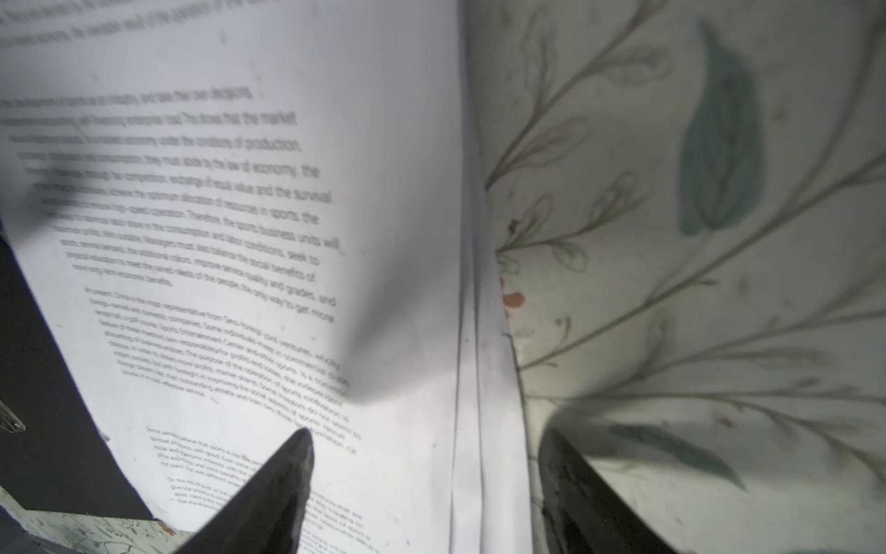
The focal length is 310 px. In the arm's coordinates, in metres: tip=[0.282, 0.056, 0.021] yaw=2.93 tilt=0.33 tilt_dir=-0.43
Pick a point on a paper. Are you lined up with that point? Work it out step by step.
Paper: at (232, 143)
Going straight down, the gripper lands at: (434, 420)
Offset right in the image ≈ -0.057 m
Offset up in the image ≈ 0.080 m
Image right, in the arm's axes = (cos(yaw), sin(yaw)) = (cos(2.93), sin(2.93)) = (-0.978, 0.210)
Image up, in the arm's axes = (-sin(yaw), cos(yaw)) = (-0.210, -0.978)
Move = offset right × image right + offset up × image up = -0.057 × (-0.978, 0.210) + 0.080 × (-0.210, -0.978) = (0.039, -0.090) m
New position = tip + move = (0.282, 0.056) + (0.039, -0.090) = (0.321, -0.034) m
Length of the move = √(0.039² + (-0.090)²) = 0.098 m
Lined up (within 0.02 m)? 0.098 ≥ 0.02, so no
